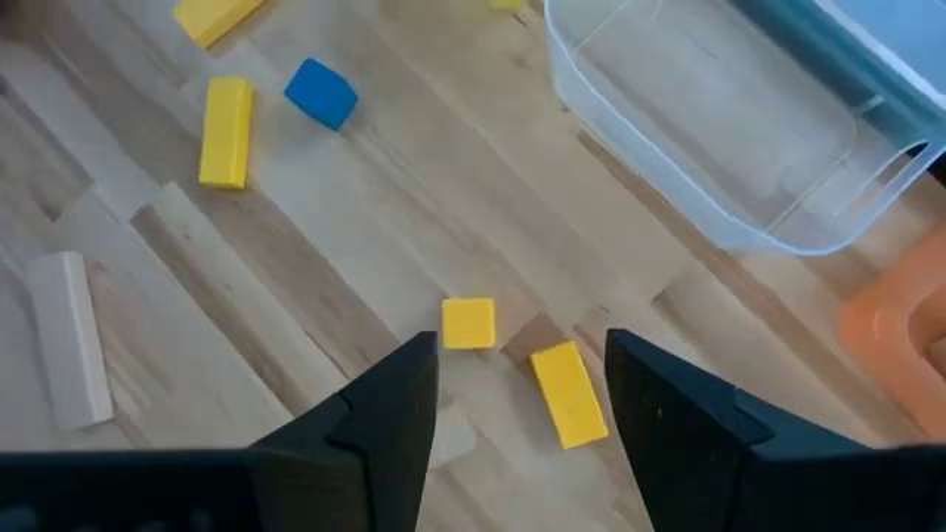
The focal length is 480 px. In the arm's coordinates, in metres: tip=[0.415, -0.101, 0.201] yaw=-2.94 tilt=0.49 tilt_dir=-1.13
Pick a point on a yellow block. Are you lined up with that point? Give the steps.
Yellow block: pixel (556, 362)
Where the gripper would land: (539, 332)
Offset right in the picture ≈ 0.011 m
Offset up in the picture ≈ -0.018 m
Picture right, in the arm's axes = (cos(yaw), sin(yaw)) = (cos(-2.94), sin(-2.94)) = (-0.980, -0.200)
Picture up, in the arm's axes = (-sin(yaw), cos(yaw)) = (0.200, -0.980)
Move = offset right * picture right + offset up * picture up = 0.011 * (-0.980, -0.200) + (-0.018) * (0.200, -0.980) = (-0.014, 0.015) m
New position = tip + move = (0.415, -0.101) + (-0.014, 0.015) = (0.401, -0.086) m
Length of the move = sqrt((-0.014)^2 + 0.015^2) = 0.021 m
Lined up (within 0.02 m)? 0.021 >= 0.02, so no
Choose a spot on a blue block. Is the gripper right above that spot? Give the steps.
Blue block: pixel (320, 90)
Where the gripper would land: (539, 332)
Offset right in the picture ≈ -0.140 m
Offset up in the picture ≈ 0.155 m
Picture right, in the arm's axes = (cos(yaw), sin(yaw)) = (cos(-2.94), sin(-2.94)) = (-0.980, -0.200)
Picture up, in the arm's axes = (-sin(yaw), cos(yaw)) = (0.200, -0.980)
Move = offset right * picture right + offset up * picture up = -0.140 * (-0.980, -0.200) + 0.155 * (0.200, -0.980) = (0.168, -0.124) m
New position = tip + move = (0.415, -0.101) + (0.168, -0.124) = (0.583, -0.225) m
Length of the move = sqrt(0.168^2 + (-0.124)^2) = 0.209 m
Lined up (within 0.02 m)? 0.209 >= 0.02, so no
